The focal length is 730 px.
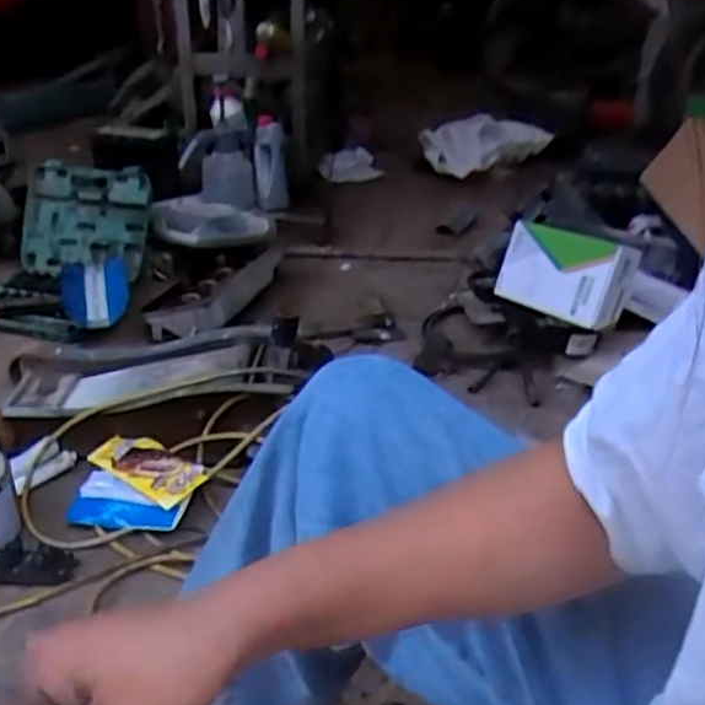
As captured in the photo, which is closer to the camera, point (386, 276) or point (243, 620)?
point (243, 620)

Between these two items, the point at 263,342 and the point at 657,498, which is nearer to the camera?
the point at 657,498

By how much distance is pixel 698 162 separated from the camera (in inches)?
66.86

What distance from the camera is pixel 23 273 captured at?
1709 mm

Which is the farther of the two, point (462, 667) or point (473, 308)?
point (473, 308)

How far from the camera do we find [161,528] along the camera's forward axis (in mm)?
1009

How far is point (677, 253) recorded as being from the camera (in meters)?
1.51

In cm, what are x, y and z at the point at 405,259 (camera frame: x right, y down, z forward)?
(13.2, -23.0, 182.6)

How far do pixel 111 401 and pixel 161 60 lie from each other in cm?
189.9

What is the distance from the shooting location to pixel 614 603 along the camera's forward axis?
0.42 m

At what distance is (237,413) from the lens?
1100mm

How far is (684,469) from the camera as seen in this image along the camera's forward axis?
29.9 centimetres

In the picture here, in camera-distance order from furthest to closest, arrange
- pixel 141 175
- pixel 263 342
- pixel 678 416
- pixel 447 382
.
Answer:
pixel 141 175 → pixel 447 382 → pixel 263 342 → pixel 678 416

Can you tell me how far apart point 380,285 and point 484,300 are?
0.33m

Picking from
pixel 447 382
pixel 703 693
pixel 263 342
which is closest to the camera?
pixel 703 693

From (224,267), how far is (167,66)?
134.7 cm

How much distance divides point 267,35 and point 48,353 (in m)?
1.01

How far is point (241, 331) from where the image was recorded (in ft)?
4.05

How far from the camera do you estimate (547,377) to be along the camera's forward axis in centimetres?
134.1

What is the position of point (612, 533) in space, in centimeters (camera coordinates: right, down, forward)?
(13.2, 9.2, 37.2)

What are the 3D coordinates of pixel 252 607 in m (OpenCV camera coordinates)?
(-0.044, 0.112, 0.321)

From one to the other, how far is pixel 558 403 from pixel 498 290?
9.61 inches

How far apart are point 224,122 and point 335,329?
76.5 centimetres
